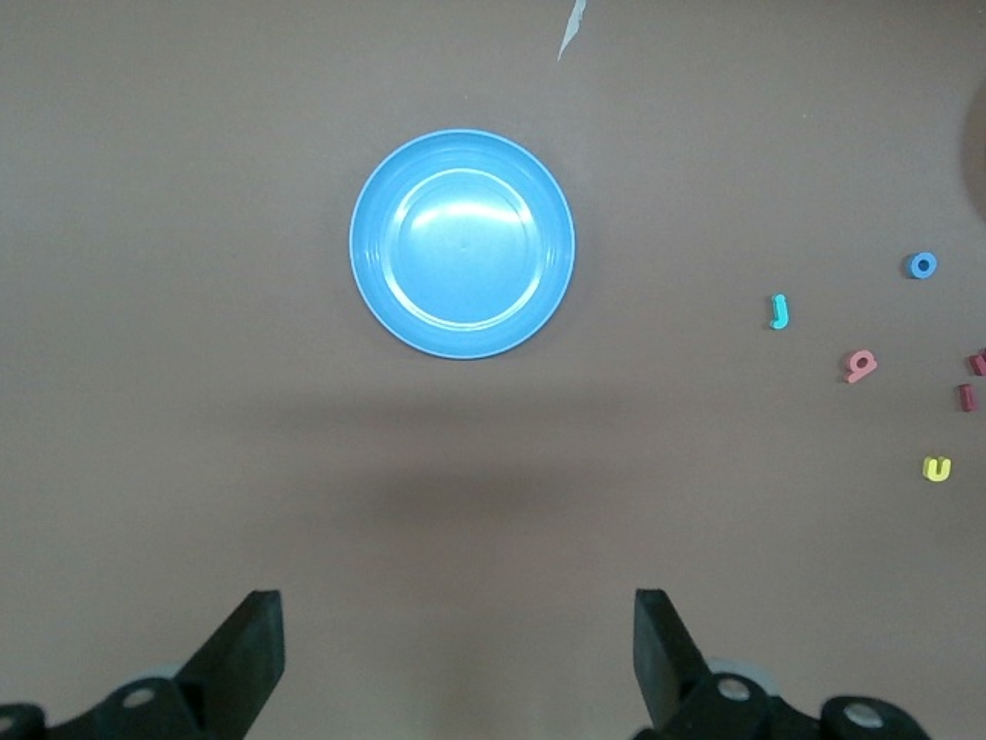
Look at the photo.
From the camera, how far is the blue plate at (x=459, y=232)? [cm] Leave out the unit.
54
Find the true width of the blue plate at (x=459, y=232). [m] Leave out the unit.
0.20
